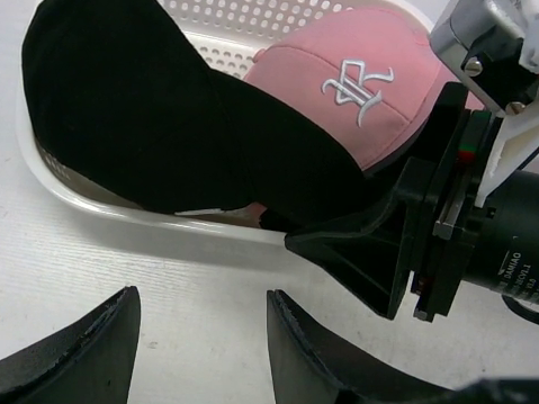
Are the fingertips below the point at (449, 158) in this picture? Yes.
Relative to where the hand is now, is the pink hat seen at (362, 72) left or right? Right.
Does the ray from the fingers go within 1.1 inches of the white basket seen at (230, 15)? No.
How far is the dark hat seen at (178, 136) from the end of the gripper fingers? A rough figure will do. 14 centimeters.
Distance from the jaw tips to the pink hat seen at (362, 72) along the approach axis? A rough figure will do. 22 centimeters.
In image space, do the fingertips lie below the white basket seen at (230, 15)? Yes.
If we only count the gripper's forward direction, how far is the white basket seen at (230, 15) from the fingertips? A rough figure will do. 36 centimeters.
